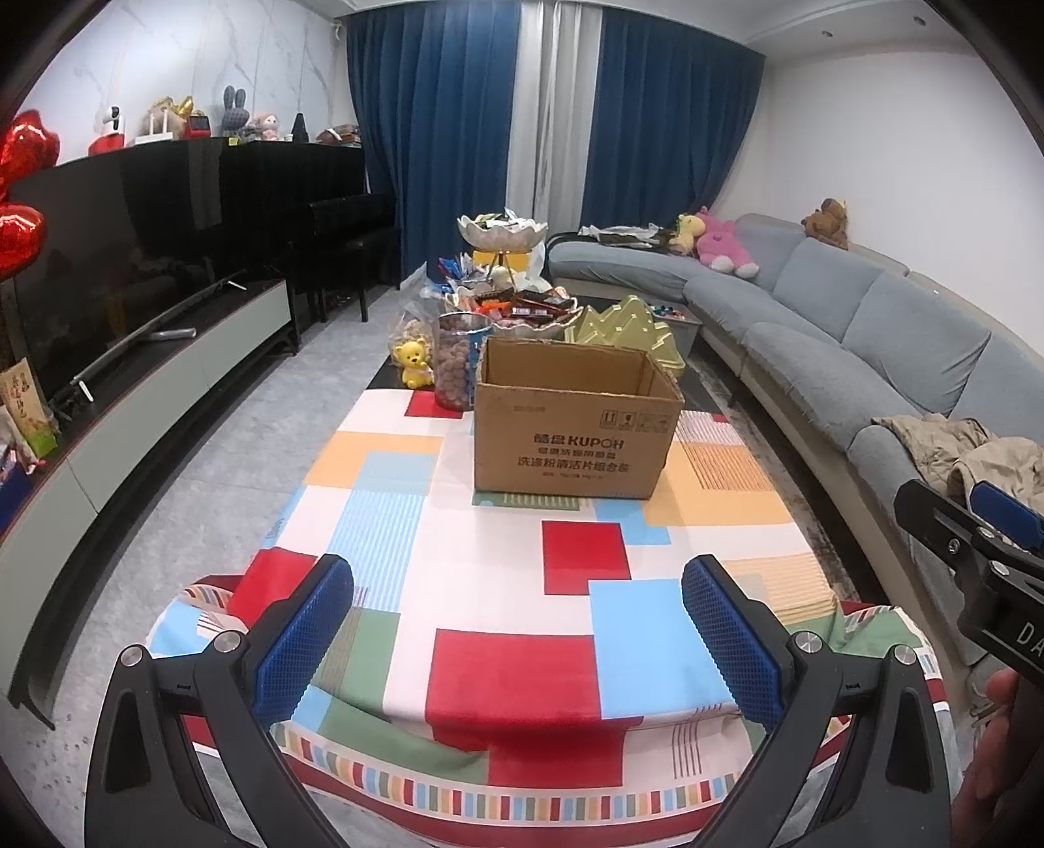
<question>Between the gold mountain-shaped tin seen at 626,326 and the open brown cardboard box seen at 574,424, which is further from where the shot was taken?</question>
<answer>That would be the gold mountain-shaped tin.</answer>
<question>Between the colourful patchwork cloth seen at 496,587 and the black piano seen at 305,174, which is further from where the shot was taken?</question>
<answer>That would be the black piano.</answer>
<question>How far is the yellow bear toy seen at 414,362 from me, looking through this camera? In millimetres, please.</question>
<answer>Looks like 679 mm.</answer>
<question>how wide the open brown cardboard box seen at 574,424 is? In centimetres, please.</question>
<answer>Maybe 23.0 cm.</answer>
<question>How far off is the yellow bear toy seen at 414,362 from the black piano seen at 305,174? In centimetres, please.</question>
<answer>They're about 190.4 cm apart.</answer>
